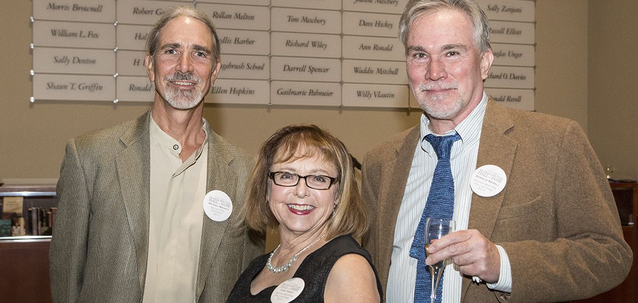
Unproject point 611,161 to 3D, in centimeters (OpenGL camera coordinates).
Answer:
(298, -10, -591)

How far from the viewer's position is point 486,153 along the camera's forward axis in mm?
2133

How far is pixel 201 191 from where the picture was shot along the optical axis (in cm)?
261

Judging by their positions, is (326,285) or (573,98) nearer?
(326,285)

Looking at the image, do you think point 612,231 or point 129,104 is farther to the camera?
point 129,104

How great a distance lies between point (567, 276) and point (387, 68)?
4.11 meters

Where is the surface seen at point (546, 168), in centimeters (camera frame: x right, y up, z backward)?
(81, -6, -205)

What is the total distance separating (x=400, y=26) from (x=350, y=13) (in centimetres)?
347

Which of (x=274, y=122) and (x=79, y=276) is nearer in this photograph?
(x=79, y=276)

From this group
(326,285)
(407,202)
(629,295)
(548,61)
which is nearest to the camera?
(326,285)

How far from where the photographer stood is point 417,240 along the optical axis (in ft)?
7.09

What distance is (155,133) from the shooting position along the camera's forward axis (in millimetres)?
2629

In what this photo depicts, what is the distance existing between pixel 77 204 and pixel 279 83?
3331mm

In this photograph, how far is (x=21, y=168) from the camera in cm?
514

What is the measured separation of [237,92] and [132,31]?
109 cm

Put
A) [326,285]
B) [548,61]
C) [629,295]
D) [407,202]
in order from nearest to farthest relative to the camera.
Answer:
[326,285]
[407,202]
[629,295]
[548,61]

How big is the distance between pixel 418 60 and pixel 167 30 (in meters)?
1.14

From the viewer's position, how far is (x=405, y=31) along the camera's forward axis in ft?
7.82

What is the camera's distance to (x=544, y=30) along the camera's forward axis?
636cm

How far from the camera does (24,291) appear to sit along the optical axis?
3775 mm

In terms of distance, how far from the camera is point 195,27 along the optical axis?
2.62 m

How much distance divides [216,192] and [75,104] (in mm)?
3199

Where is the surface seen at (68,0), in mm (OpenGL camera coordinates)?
(-2206, 1330, -5117)
